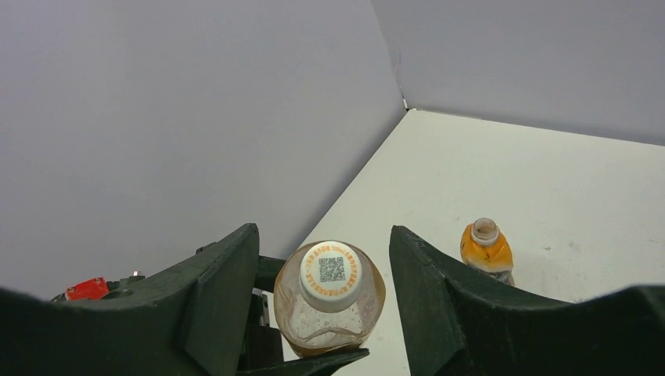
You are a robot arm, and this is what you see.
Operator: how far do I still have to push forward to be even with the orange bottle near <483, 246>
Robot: Approx. 13.0 centimetres.
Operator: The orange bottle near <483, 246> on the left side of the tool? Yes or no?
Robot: No.
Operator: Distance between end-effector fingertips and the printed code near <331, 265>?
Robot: Approx. 2.1 centimetres.
